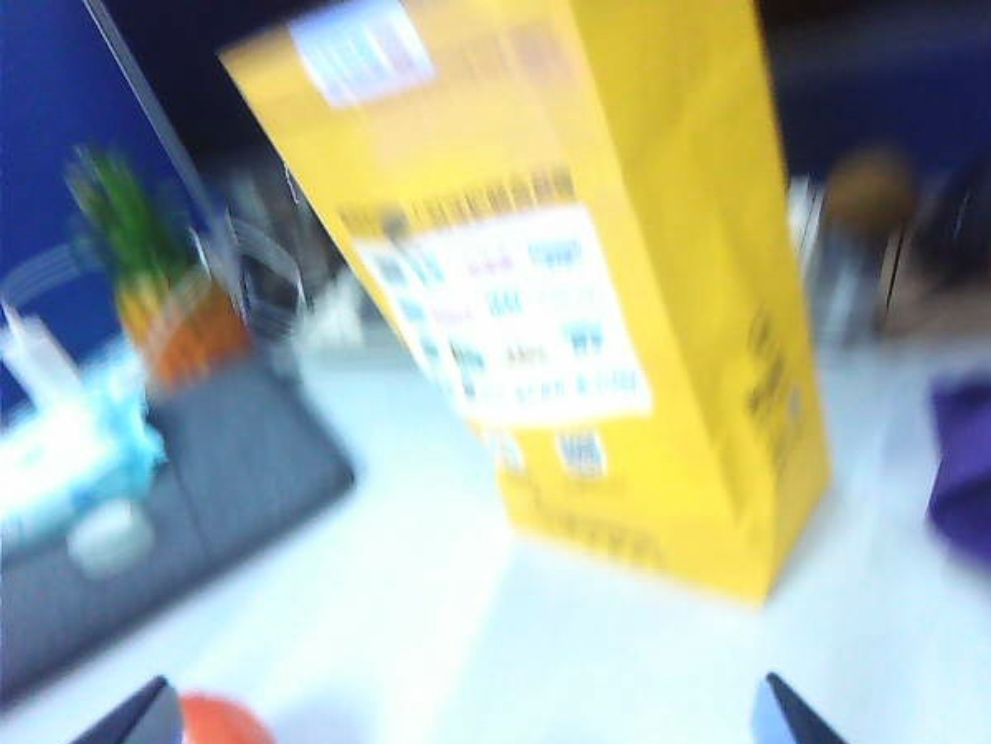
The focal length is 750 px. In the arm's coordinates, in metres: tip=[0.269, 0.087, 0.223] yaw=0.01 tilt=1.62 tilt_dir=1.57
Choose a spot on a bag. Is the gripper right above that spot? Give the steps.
Bag: pixel (562, 298)
Where the gripper would land: below the picture
Error right in the picture ~ 0.007 m
Error up in the picture ~ 0.190 m
Picture right, in the arm's axes = (cos(yaw), sin(yaw)) = (cos(0.01), sin(0.01)) = (1.000, 0.010)
Picture up, in the arm's axes = (-sin(yaw), cos(yaw)) = (-0.010, 1.000)
Move = error right * picture right + error up * picture up = 0.007 * (1.000, 0.010) + 0.190 * (-0.010, 1.000) = (0.005, 0.190) m
Goal = tip + move = (0.269, 0.087) + (0.005, 0.190) = (0.274, 0.277) m
Distance to move = sqrt(0.005**2 + 0.190**2) = 0.190 m
Lined up (within 0.02 m)? 0.190 >= 0.02, so no
